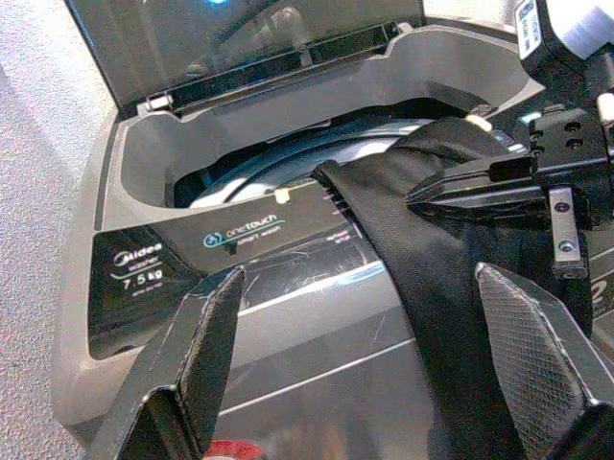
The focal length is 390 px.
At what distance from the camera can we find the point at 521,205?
0.633ft

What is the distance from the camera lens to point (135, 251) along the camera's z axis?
248 mm

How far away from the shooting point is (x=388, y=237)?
21.9cm

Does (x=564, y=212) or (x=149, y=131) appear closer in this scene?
(x=564, y=212)

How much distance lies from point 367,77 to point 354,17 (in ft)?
0.265

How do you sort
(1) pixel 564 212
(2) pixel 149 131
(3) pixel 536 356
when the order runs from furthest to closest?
(2) pixel 149 131, (1) pixel 564 212, (3) pixel 536 356

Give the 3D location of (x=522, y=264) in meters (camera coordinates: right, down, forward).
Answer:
(0.118, 0.021, 0.217)

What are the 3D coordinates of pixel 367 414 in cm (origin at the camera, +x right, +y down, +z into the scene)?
(3.7, 12.2, 25.0)

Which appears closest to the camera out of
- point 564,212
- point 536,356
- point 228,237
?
point 536,356

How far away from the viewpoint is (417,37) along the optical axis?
497 mm

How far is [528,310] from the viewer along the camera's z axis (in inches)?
3.28

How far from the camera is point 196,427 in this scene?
2.87 inches

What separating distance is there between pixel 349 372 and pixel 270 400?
1.90 inches

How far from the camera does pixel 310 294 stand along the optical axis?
0.209m

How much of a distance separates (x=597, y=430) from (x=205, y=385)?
0.070m

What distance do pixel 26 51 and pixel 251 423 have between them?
0.606 m

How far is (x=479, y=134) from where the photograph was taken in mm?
250

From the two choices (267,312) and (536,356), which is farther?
(267,312)

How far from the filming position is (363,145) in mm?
587

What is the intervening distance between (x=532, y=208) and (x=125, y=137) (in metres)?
0.386

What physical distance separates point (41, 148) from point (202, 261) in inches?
19.01

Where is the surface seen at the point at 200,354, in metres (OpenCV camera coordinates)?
(-0.021, 0.025, 0.075)

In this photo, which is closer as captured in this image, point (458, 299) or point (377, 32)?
point (458, 299)
